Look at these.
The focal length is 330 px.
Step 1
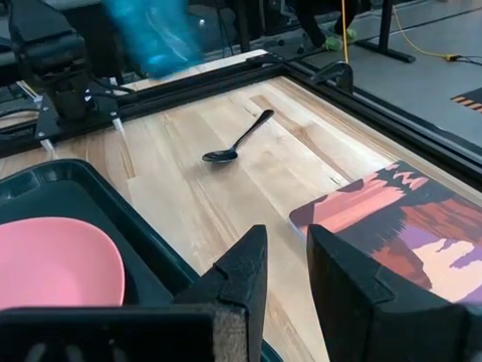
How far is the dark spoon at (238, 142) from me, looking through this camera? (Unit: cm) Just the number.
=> 43.9
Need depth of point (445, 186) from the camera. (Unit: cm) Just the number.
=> 31.2
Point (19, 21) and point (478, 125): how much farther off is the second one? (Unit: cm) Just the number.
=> 145.2
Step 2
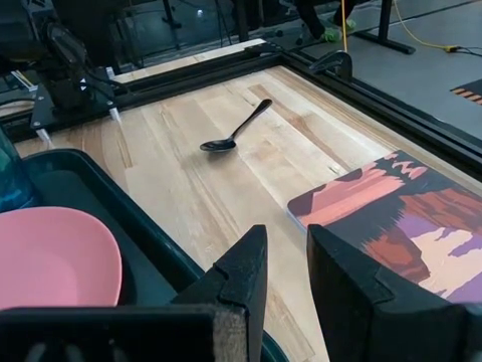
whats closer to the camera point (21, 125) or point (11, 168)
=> point (11, 168)
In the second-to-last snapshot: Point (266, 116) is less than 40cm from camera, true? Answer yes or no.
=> No
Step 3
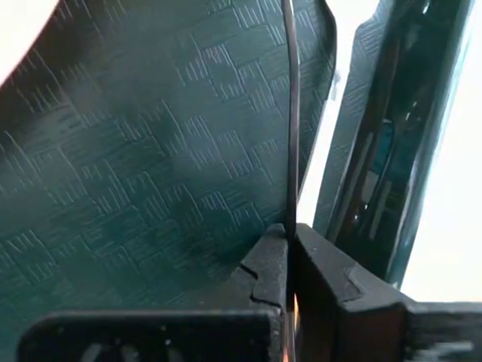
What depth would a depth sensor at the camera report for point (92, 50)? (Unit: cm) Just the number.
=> 8.9
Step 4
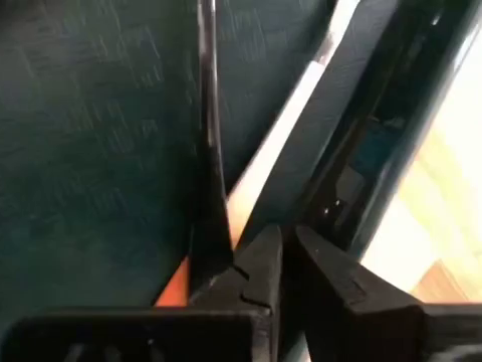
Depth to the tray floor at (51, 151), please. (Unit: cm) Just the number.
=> 9.0
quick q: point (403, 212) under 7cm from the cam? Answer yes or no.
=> No
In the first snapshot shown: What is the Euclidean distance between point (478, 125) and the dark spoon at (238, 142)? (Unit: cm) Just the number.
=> 205.1
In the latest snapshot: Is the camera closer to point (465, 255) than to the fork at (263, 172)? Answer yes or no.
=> No
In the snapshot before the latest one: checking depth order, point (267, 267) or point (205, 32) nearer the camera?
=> point (267, 267)
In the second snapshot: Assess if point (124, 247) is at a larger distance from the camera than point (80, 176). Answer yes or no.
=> No
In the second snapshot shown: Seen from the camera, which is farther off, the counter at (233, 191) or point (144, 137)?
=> point (144, 137)
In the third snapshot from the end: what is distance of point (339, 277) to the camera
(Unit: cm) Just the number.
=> 7.4
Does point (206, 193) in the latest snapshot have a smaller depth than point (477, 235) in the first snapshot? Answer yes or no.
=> Yes
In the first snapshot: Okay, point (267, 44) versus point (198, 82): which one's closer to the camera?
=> point (198, 82)
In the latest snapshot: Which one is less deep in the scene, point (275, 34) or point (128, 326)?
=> point (128, 326)
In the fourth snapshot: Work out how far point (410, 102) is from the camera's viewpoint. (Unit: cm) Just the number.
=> 10.0
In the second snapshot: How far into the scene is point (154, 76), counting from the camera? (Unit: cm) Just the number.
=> 60.5
